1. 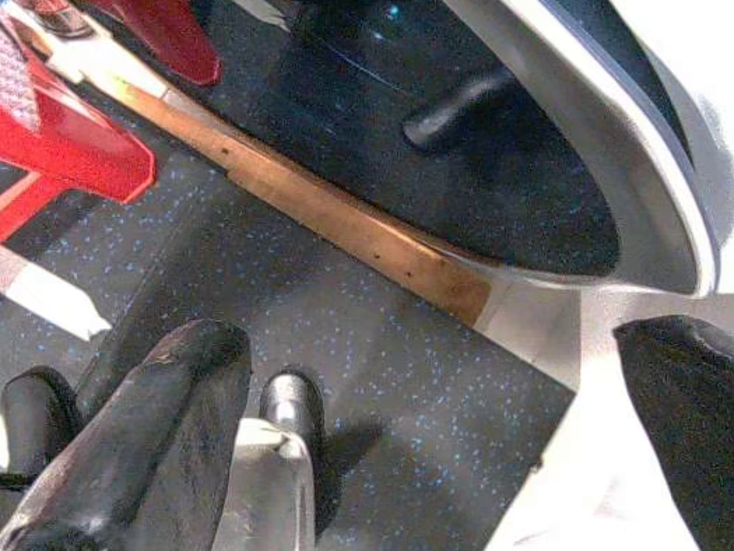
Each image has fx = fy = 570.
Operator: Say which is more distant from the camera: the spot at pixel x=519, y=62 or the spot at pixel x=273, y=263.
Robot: the spot at pixel x=273, y=263
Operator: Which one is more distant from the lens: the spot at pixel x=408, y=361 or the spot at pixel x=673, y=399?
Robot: the spot at pixel x=408, y=361
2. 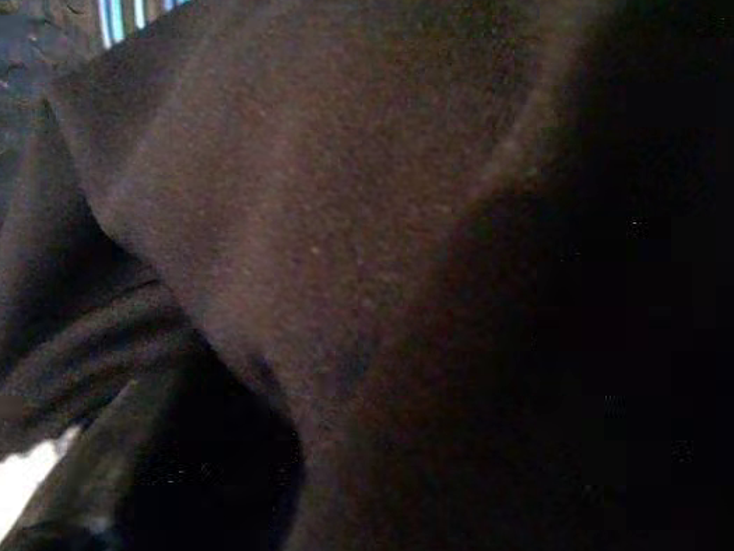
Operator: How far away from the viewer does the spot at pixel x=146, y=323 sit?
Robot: 8.2 cm
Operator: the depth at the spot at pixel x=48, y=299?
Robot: 8.9 cm
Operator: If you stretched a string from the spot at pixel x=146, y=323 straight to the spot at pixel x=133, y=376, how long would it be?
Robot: 0.8 cm
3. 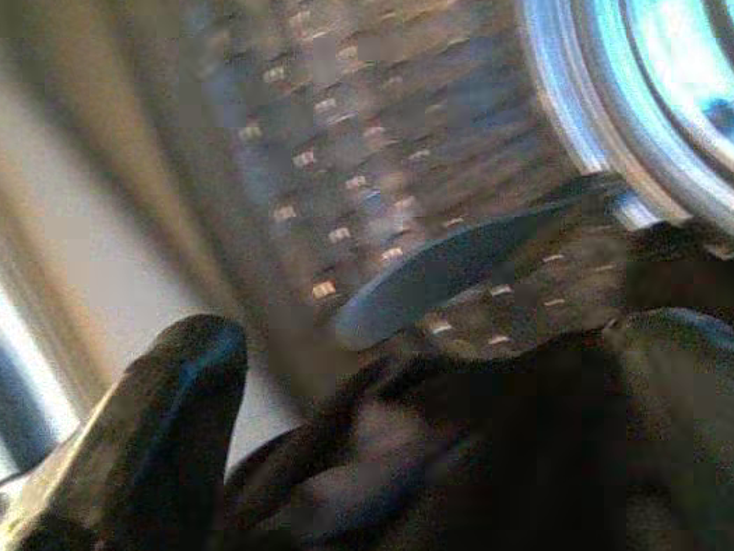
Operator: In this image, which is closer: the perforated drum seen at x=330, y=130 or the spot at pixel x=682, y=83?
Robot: the perforated drum seen at x=330, y=130
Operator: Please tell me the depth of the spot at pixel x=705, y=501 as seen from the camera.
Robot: 7.7 cm
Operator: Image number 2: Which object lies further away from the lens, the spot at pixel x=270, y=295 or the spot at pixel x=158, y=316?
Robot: the spot at pixel x=158, y=316
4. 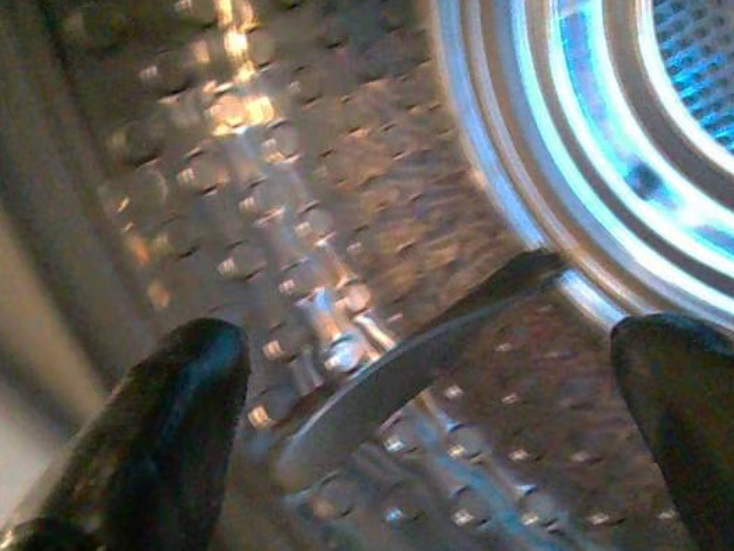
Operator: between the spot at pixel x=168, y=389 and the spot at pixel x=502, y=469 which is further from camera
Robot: the spot at pixel x=502, y=469
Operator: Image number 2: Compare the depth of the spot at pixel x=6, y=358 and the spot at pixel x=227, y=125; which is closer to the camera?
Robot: the spot at pixel x=227, y=125
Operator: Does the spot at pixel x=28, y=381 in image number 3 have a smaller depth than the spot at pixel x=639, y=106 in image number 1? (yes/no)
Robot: no
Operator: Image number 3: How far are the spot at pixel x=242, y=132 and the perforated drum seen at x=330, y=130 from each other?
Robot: 6.2 cm
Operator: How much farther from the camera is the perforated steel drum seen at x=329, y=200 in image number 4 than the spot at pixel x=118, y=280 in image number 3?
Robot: 15.6 cm
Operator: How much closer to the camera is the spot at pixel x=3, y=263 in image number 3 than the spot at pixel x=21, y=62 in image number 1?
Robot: 6.0 cm
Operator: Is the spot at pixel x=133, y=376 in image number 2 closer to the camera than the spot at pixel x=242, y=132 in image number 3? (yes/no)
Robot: yes
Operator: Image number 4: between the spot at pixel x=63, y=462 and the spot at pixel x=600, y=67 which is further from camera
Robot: the spot at pixel x=600, y=67
